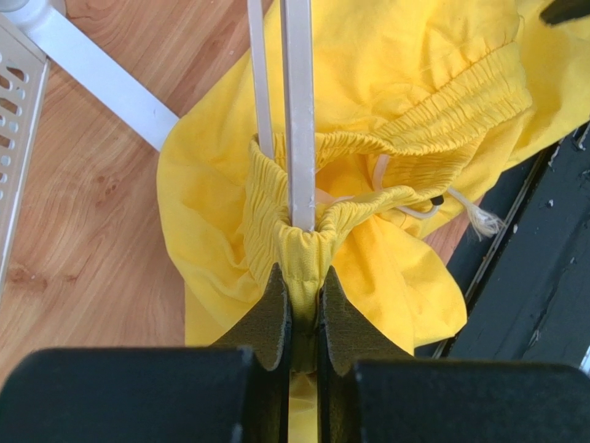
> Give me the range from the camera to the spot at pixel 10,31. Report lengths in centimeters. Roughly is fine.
Depth: 26 centimeters.
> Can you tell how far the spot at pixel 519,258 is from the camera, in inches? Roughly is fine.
14 inches.
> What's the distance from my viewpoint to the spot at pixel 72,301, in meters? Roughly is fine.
The camera is 0.31 meters from the spot at pixel 72,301.
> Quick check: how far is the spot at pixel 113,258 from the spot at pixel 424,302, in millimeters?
Roughly 243 millimeters.
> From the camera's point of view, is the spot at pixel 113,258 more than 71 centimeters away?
No.
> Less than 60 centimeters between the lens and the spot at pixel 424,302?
Yes.
